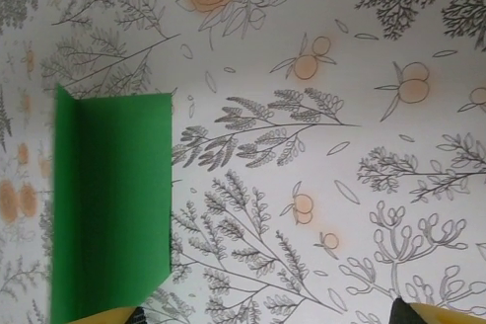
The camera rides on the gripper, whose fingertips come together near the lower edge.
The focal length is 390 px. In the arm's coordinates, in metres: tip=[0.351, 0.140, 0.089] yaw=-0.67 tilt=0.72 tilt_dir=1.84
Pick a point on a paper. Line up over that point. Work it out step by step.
Paper: at (109, 206)
Spot straight below the gripper: (378, 256)
Error right in the image: about -0.177 m
Error up in the image: about 0.011 m
Image right, in the arm's axes = (cos(yaw), sin(yaw)) = (cos(-0.67), sin(-0.67)) = (0.784, -0.621)
Image up, in the arm's axes = (-sin(yaw), cos(yaw)) = (0.621, 0.784)
Move = error right * image right + error up * image up = -0.177 * (0.784, -0.621) + 0.011 * (0.621, 0.784) = (-0.132, 0.119) m
Goal = tip + move = (0.351, 0.140) + (-0.132, 0.119) = (0.219, 0.259) m
Distance to move = sqrt((-0.132)^2 + 0.119^2) = 0.178 m
Lined up already (within 0.02 m)? 0.178 >= 0.02, so no
